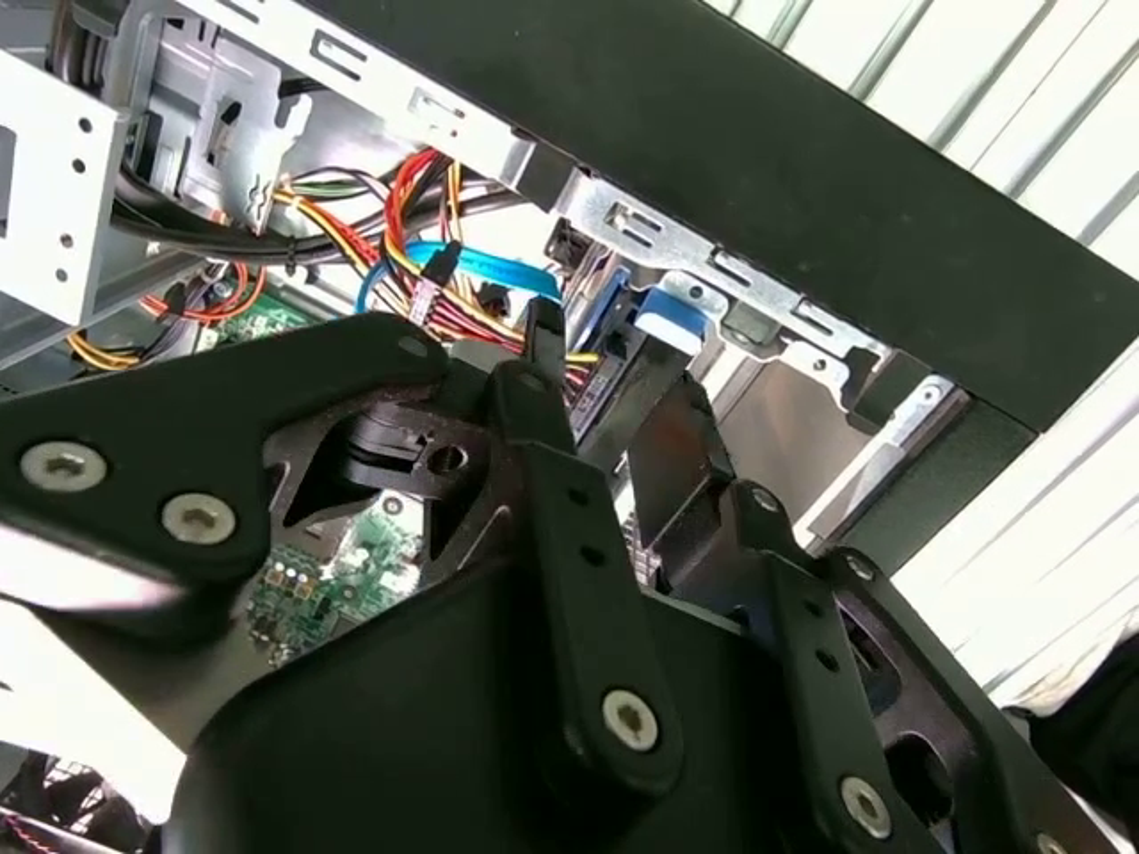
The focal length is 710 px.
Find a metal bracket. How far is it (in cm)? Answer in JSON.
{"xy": [68, 134], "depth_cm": 16.1}
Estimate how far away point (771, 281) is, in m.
0.155
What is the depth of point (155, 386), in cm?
7.7
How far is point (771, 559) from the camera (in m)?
0.104
